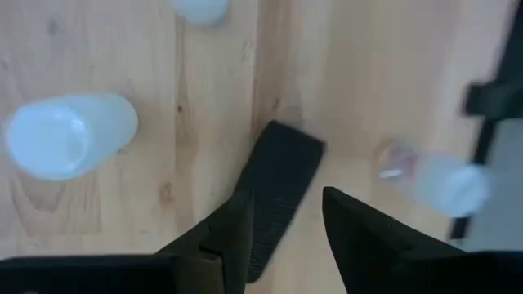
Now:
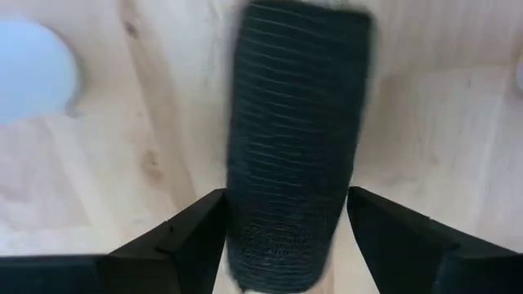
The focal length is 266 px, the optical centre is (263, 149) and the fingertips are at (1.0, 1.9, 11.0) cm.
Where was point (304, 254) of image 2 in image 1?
[264, 253]
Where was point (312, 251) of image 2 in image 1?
[267, 252]
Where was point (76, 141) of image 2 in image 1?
[115, 170]
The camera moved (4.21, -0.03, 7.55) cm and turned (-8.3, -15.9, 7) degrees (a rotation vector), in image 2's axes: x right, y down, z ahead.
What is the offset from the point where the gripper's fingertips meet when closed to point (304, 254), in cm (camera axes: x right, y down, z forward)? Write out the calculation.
In image 1: (264, 253)
Lens distortion: small
With the camera's turn undone = (264, 253) rotated by (8.3, 15.9, -7) degrees = (349, 209)
Disparity in x = 349 - 304 = 45 px
Pixels from centre = 349 - 263 = 86 px
Depth = (focal length × move right - pixels from centre × move ahead) / disparity = (266 × 4.21 - 86 × 7.55) / 45 = (1119.86 - 649.3) / 45 = 470.56 / 45 = 10.5 cm
Right of the camera = (x - centre x) × depth / focal length = (304 - 263) × 10.5 / 266 = 1.6 cm
Down from the camera = (y - centre y) × depth / focal length = (254 - 149) × 10.5 / 266 = 4.1 cm
From the fingertips = (right, down, depth) - fingertips = (1.6, 4.1, 10.5) - (1.0, 1.9, 11.0) = (0.6, 2.2, -0.5) cm
If I closed now, would that point be between the fingertips? no
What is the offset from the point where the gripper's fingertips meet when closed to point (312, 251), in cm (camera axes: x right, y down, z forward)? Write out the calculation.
In image 1: (267, 252)
Lens distortion: small
With the camera's turn undone = (267, 252) rotated by (8.3, 15.9, -7) degrees = (352, 208)
Disparity in y = 208 - 251 = -43 px
Pixels from centre = 208 - 149 = 59 px
Depth = (focal length × move down - pixels from centre × move ahead) / disparity = (266 × (-0.03) - 59 × 7.55) / (-43) = (-7.98 - 445.45) / (-43) = -453.43 / (-43) = 10.5 cm
Right of the camera = (x - centre x) × depth / focal length = (312 - 263) × 10.5 / 266 = 1.9 cm
Down from the camera = (y - centre y) × depth / focal length = (251 - 149) × 10.5 / 266 = 4.0 cm
From the fingertips = (right, down, depth) - fingertips = (1.9, 4.0, 10.5) - (1.0, 1.9, 11.0) = (0.9, 2.1, -0.5) cm
If I closed now, would that point be between the fingertips? no
